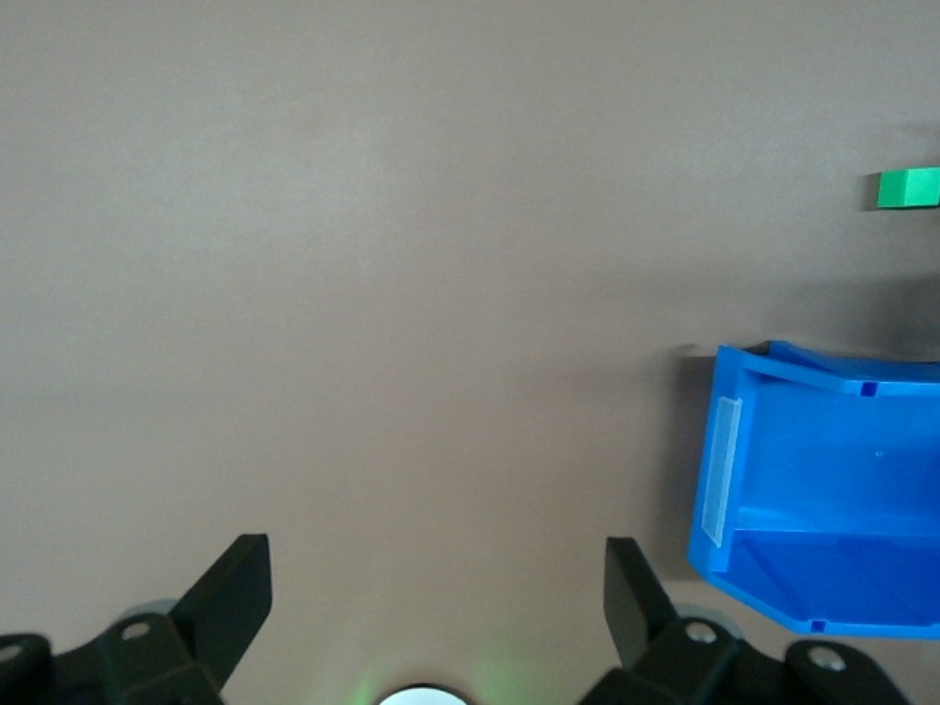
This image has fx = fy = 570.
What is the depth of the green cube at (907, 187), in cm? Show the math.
True span ≈ 3.5 cm
Edge pixels: (906, 169), (909, 207)
Span in the image = √((909 − 906)² + (207 − 169)²) = 38 px
Depth = focal length × true span ÷ span in the image = 570 × 3.5 ÷ 38 = 52.5 cm
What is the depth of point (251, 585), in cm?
14.0
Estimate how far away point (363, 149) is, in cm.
55.9
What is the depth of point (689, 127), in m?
0.55
